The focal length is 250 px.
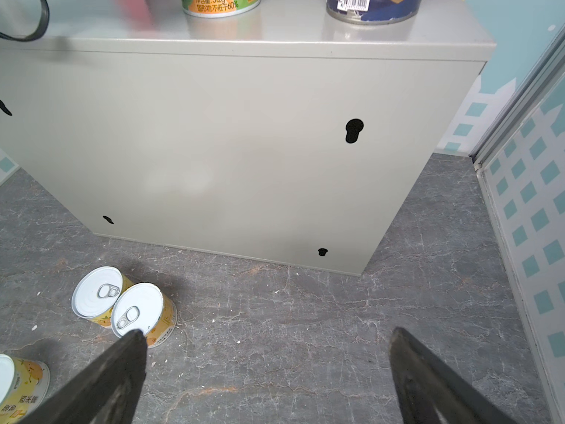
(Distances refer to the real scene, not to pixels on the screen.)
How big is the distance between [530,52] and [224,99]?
58.9cm

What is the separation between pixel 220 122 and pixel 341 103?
0.366 ft

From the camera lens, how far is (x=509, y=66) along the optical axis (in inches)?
19.46

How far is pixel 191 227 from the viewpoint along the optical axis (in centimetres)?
39.9

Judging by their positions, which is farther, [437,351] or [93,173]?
[437,351]

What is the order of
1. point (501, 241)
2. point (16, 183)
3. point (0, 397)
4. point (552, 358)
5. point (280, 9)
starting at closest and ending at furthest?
point (280, 9), point (0, 397), point (552, 358), point (501, 241), point (16, 183)

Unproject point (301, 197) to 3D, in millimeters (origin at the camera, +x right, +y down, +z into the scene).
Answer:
(22, -17, 302)

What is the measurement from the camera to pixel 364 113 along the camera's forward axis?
0.682 feet

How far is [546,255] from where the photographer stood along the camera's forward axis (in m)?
0.443

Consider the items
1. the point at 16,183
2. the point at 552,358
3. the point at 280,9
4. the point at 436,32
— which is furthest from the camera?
the point at 16,183

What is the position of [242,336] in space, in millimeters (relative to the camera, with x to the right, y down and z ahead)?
(-64, 182, 391)

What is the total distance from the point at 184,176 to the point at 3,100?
7.96 inches

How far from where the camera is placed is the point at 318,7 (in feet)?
0.682

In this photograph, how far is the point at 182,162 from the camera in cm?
28.3

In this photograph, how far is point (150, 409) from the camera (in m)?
0.340

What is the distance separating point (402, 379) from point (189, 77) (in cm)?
23.0

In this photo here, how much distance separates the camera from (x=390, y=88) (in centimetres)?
19.0

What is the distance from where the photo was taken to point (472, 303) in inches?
16.67

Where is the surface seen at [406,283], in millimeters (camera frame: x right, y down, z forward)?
(208, 114, 440)

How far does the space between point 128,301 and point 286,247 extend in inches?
9.86

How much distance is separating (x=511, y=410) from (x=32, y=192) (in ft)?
3.166

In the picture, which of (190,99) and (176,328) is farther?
(176,328)

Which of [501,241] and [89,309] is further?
[501,241]
